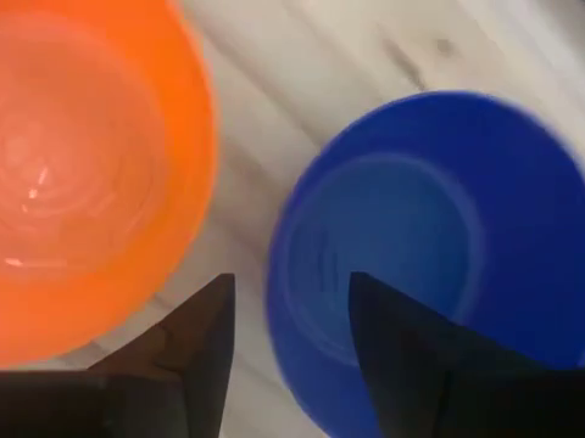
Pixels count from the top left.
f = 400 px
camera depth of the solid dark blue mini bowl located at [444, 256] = 17.4 centimetres
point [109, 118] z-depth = 14.3 centimetres
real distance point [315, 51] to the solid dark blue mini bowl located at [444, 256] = 10.2 centimetres
